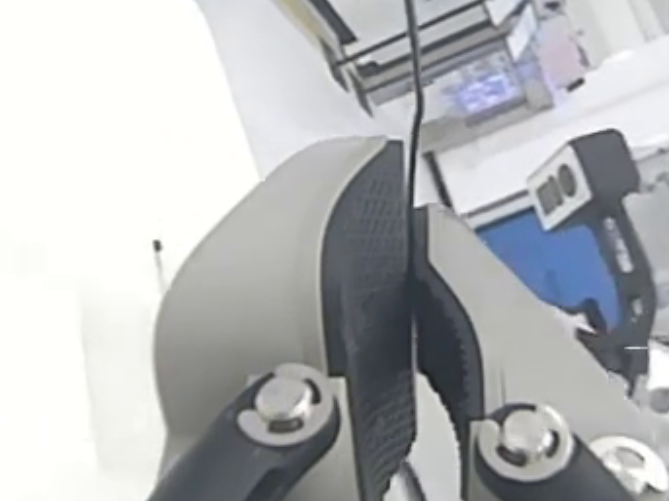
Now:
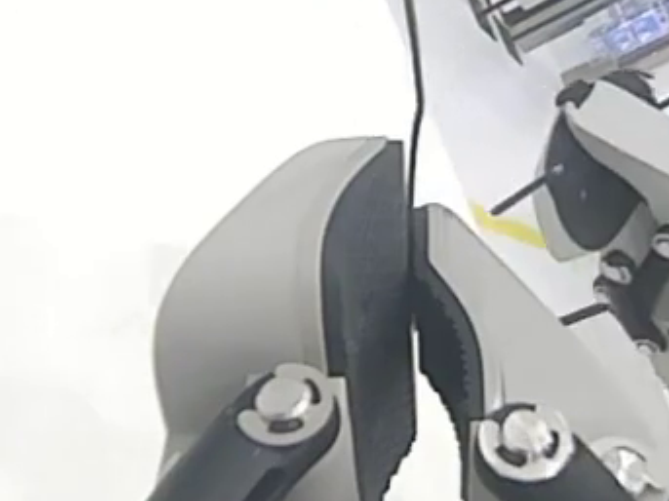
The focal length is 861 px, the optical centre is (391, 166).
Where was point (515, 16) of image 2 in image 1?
[369, 70]
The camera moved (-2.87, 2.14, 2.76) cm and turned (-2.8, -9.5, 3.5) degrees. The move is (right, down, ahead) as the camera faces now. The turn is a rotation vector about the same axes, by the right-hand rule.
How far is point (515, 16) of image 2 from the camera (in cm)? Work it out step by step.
Same point in image 1: (369, 70)
Lens distortion: small
Without the rotation = (369, 70) rotated by (2.8, 9.5, -3.5) degrees = (506, 23)
Shift in x = 506 - 515 = -9 px, too small to triangulate
Depth ~ 327.9 cm
